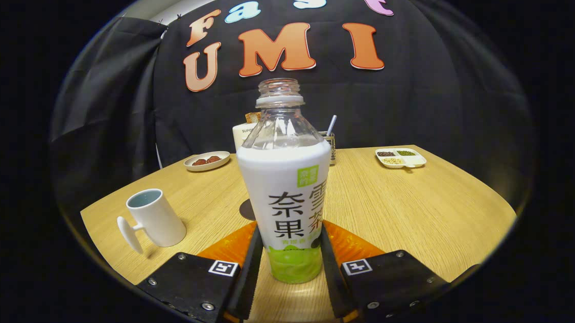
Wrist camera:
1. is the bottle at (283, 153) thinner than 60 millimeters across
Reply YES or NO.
YES
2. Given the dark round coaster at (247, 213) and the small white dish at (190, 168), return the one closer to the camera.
the dark round coaster
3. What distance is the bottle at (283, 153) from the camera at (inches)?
3.2 inches
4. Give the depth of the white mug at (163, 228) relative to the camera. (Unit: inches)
6.5 inches
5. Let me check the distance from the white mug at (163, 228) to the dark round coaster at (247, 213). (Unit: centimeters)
15.1 centimeters
